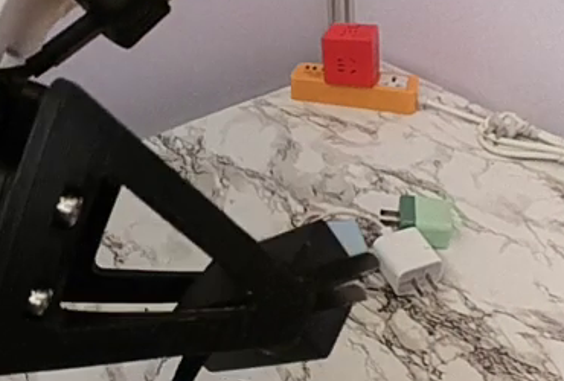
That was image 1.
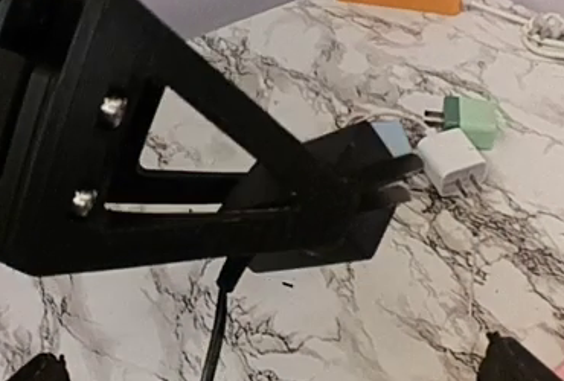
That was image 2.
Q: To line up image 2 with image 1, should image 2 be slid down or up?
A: Down.
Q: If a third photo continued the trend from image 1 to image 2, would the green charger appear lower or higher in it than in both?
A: Higher.
